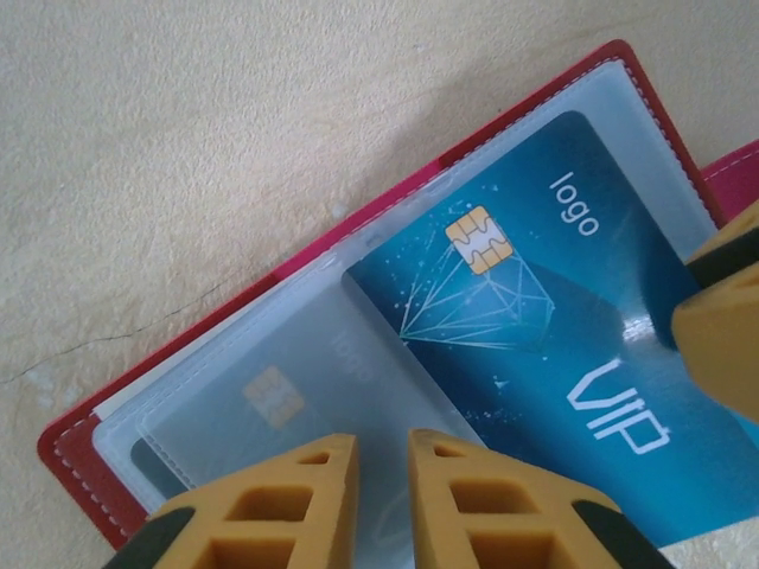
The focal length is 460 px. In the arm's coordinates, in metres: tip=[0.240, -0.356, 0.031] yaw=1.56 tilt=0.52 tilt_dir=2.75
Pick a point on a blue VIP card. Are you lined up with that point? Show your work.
Blue VIP card: at (534, 321)
Spot straight below the gripper: (377, 447)
Offset right in the picture ≈ 0.027 m
Offset up in the picture ≈ 0.026 m
Picture right, in the arm's axes = (cos(yaw), sin(yaw)) = (cos(1.56), sin(1.56)) = (0.011, 1.000)
Picture up, in the arm's axes = (-sin(yaw), cos(yaw)) = (-1.000, 0.011)
Move = offset right × picture right + offset up × picture up = 0.027 × (0.011, 1.000) + 0.026 × (-1.000, 0.011) = (-0.026, 0.027) m
Target = tip + move = (0.240, -0.356) + (-0.026, 0.027) = (0.214, -0.329) m
Length of the move = √((-0.026)² + 0.027²) = 0.037 m
Lined up (within 0.02 m)? 0.037 ≥ 0.02, so no
